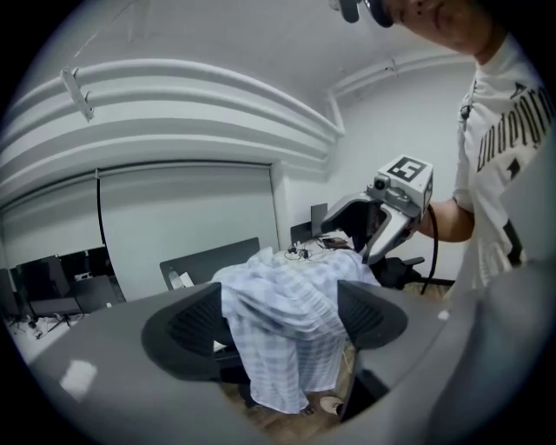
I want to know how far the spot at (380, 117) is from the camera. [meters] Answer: About 1.260 meters.
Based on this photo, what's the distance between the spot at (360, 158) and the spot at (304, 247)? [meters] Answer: About 1.513 meters.
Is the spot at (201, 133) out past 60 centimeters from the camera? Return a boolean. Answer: True
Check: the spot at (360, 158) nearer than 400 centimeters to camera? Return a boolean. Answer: True
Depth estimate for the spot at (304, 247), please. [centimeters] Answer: About 148.5 centimeters.
